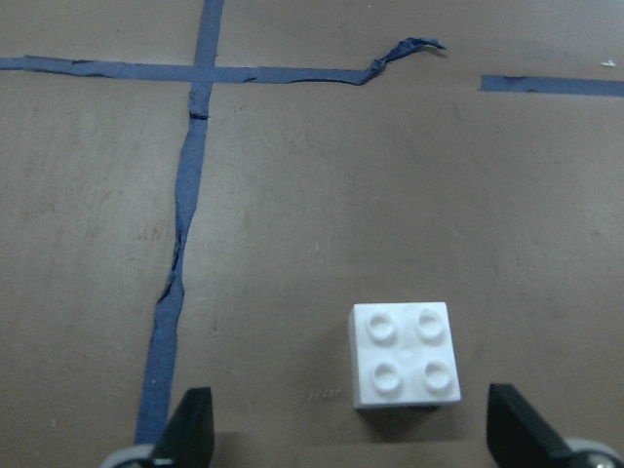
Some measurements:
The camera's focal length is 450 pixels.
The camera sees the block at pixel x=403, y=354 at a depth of 14.5 cm.
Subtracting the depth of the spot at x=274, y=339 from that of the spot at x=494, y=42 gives 7.0 cm.
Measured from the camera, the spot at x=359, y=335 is 14.7 cm away.
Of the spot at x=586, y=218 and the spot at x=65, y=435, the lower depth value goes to the spot at x=65, y=435.
